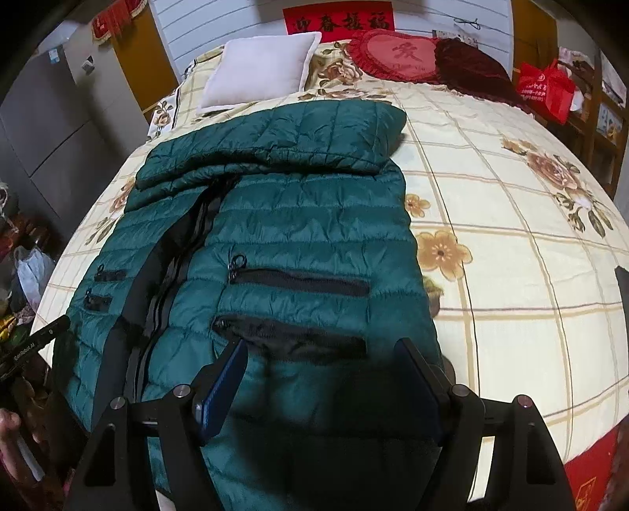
Q: Please report the distance between the lens and the point at [337, 224]. No need to be exact.
A: I'd say 8 inches.
Q: Please report the distance between the lens and the point at [414, 105]. No need to be exact.
A: I'd say 17 inches.
Q: Please report the distance between the lens and the point at [256, 310]. No need to be exact.
A: I'd say 7 inches.
Q: Please report the distance between the lens and the point at [348, 462]. No need to be exact.
A: I'd say 4 inches.
Q: Please report the distance between the lens and the point at [135, 253]. No need to be exact.
A: I'd say 10 inches.
Q: Please report the distance between the lens and the point at [218, 396]. No need to be exact.
A: I'd say 3 inches.
Q: distance from camera to the point at [363, 160]? No need to be exact.
A: I'd estimate 9 inches.
